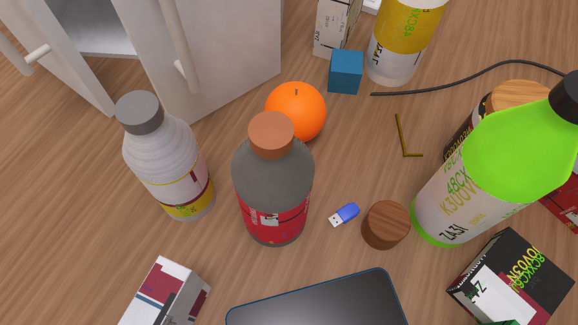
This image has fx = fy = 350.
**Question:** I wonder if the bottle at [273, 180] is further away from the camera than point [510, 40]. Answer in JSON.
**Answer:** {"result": false}

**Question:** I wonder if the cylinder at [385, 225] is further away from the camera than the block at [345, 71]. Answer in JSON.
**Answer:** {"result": false}

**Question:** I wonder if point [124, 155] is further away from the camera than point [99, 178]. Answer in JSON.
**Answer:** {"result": false}

